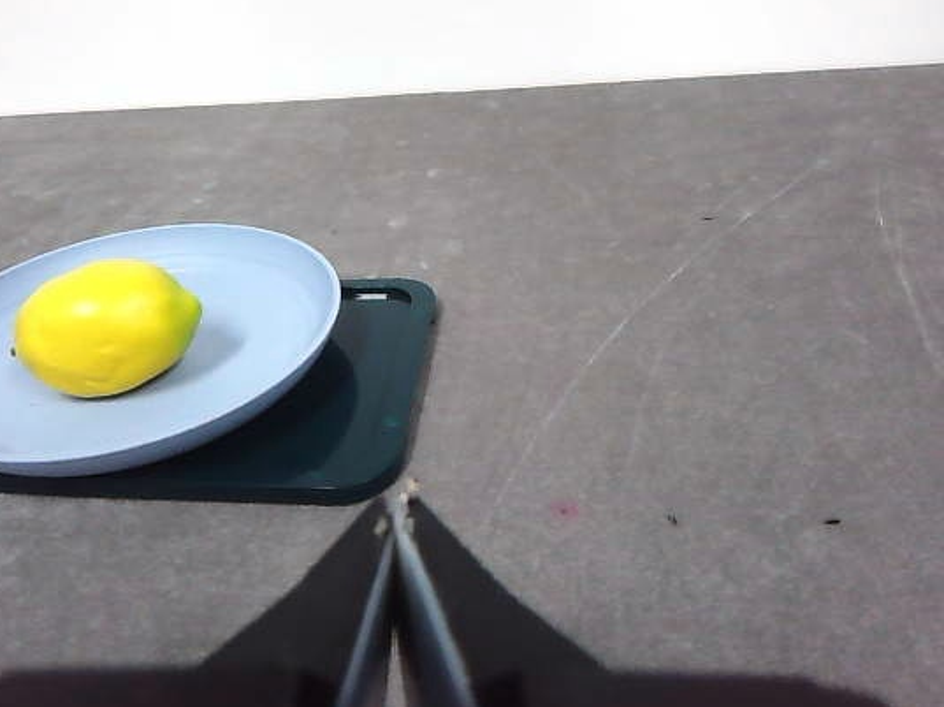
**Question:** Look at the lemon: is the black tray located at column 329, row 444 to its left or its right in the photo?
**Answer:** Right.

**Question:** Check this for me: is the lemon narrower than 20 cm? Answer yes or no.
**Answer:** Yes.

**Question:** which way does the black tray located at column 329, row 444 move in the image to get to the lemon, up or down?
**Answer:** Up.

